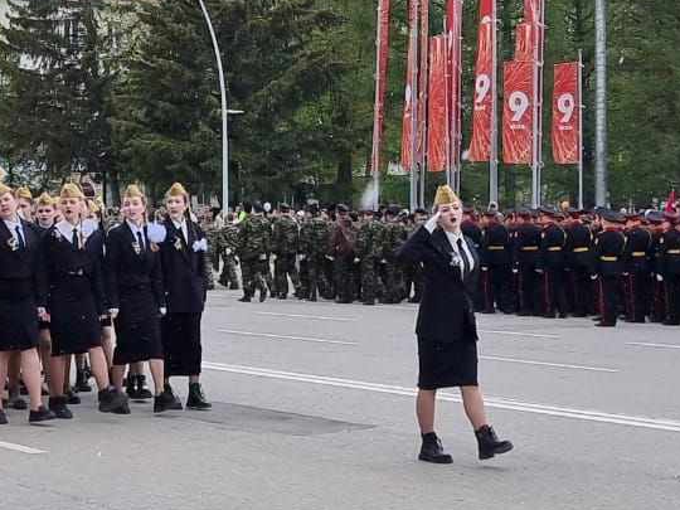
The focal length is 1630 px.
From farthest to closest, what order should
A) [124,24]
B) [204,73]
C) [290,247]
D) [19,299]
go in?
[124,24], [204,73], [290,247], [19,299]

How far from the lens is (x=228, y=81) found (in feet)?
170

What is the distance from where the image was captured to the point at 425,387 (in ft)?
34.5

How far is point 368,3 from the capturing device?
192ft

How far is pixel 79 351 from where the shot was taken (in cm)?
1284

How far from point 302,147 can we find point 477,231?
85.3 feet

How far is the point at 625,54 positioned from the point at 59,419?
4224 cm

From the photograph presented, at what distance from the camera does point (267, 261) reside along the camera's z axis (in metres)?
30.1

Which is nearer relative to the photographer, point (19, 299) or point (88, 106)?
point (19, 299)

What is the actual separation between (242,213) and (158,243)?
24353 millimetres

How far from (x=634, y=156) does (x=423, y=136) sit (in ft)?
52.0

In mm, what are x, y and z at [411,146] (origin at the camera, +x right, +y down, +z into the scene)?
(1701, -2591, 38976)

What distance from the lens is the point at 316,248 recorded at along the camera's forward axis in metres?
29.6

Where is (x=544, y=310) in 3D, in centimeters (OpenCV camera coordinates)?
(322, 87, 2578)

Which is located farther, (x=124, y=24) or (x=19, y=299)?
(x=124, y=24)

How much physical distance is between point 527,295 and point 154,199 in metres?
34.6

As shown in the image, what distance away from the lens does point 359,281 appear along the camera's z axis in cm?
2964

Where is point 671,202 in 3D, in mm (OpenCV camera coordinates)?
(5725, -914, 28168)

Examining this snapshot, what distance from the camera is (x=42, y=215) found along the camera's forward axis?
42.0 feet

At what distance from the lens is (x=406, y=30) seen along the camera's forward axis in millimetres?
58840

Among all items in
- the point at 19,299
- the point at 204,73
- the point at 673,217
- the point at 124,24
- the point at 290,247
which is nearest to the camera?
the point at 19,299

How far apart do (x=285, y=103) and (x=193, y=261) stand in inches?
1525

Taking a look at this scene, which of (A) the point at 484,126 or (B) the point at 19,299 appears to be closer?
(B) the point at 19,299
